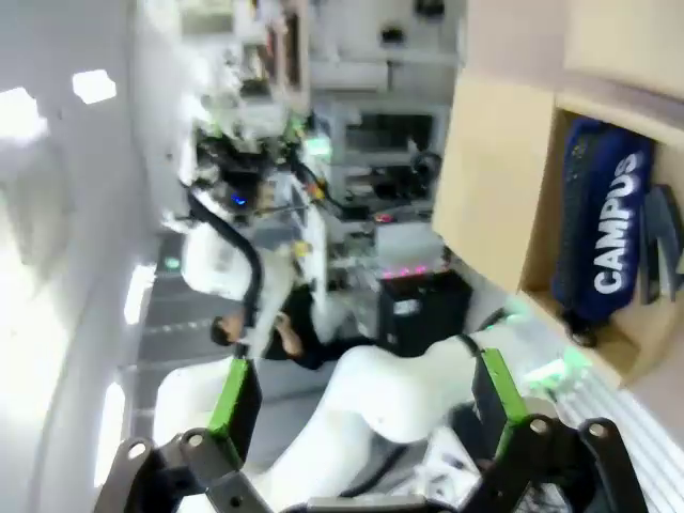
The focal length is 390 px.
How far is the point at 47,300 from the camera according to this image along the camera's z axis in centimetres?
204.1

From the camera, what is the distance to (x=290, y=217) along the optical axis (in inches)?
107.89

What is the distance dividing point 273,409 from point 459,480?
2638 mm

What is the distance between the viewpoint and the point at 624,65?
230 millimetres

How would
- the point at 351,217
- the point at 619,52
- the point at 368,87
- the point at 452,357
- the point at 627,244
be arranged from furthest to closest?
the point at 368,87, the point at 351,217, the point at 452,357, the point at 627,244, the point at 619,52

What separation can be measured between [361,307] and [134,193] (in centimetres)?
364.6

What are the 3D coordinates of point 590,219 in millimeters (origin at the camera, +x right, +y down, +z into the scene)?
(230, -41, 309)

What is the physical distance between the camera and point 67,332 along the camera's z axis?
2272mm

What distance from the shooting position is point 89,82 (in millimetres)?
2860

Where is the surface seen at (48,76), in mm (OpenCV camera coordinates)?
(-2139, -1370, 2016)

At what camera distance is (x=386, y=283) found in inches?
86.16

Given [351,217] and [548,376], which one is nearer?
[548,376]

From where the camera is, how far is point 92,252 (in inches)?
116.22

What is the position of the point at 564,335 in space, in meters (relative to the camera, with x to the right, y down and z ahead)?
(0.240, 0.076, 0.369)

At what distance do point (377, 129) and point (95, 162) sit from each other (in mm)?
2704

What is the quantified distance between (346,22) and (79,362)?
370.0cm

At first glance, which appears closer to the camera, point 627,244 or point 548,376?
point 627,244

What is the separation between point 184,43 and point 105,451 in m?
4.838

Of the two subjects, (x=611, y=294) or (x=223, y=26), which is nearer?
(x=611, y=294)

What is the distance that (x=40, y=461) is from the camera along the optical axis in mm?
1489

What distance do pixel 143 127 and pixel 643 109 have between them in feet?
18.716

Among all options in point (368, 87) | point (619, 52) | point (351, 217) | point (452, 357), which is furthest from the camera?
point (368, 87)

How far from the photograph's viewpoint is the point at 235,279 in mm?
614
